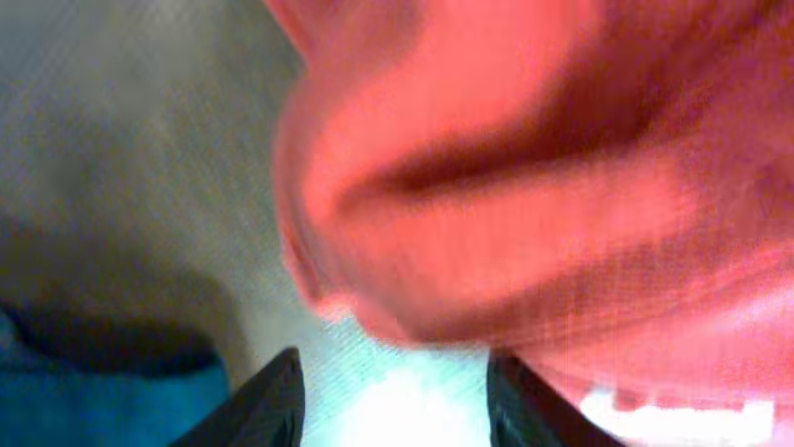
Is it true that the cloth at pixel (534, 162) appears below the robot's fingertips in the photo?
no
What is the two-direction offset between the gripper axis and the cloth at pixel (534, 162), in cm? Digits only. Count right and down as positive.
[3, -4]
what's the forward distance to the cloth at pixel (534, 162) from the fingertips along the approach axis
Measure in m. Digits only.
0.02
